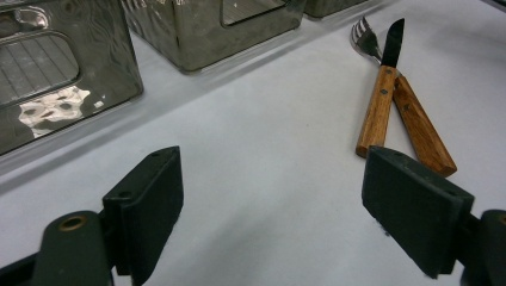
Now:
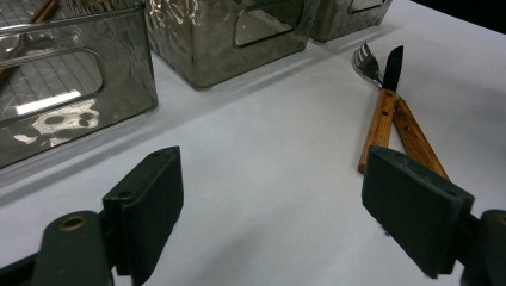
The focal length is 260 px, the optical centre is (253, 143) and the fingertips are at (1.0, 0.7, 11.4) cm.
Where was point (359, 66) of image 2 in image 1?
[357, 42]
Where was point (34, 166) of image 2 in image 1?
[13, 161]
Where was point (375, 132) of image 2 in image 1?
[373, 112]
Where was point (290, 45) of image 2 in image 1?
[283, 23]
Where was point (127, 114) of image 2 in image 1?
[111, 103]
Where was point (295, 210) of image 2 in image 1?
[289, 197]
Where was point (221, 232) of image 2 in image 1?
[212, 224]
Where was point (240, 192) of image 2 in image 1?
[232, 180]
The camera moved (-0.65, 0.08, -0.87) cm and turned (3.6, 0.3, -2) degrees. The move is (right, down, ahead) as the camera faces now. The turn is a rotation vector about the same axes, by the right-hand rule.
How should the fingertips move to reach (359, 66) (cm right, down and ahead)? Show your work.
Match in image 1: (357, 42)
Lens distortion: small
With the camera's turn undone = (357, 42) rotated by (-3.6, -0.3, 2) degrees = (356, 64)
Parallax in x = 356 - 359 = -3 px, too small to triangulate
Estimated depth ≈ 27.6 cm
Right of the camera ≈ 11.4 cm
Down from the camera ≈ -8.3 cm
Offset = (right, down, depth) - fingertips = (11.4, -8.3, 27.6) - (1.0, 0.7, 11.4) = (10.4, -9.0, 16.2) cm
Would the fingertips close on that exact spot? no
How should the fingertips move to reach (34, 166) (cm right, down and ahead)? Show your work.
Match in image 1: (13, 161)
Lens distortion: small
With the camera's turn undone = (13, 161) rotated by (-3.6, -0.3, 2) degrees = (8, 169)
Parallax in x = 8 - 34 = -26 px
Pixels from centre = 8 - 253 = -245 px
Depth = (focal length × move right - pixels from centre × move ahead) / parallax = (260 × (-0.65) - (-245) × (-0.87)) / (-26) = (-169 - 213.15) / (-26) = -382.15 / (-26) = 14.7 cm
Right of the camera = (x - centre x) × depth / focal length = (34 - 253) × 14.7 / 260 = -12.4 cm
Down from the camera = (y - centre y) × depth / focal length = (166 - 143) × 14.7 / 260 = 1.3 cm
Offset = (right, down, depth) - fingertips = (-12.4, 1.3, 14.7) - (1.0, 0.7, 11.4) = (-13.4, 0.6, 3.3) cm
Would the fingertips close on that exact spot? no
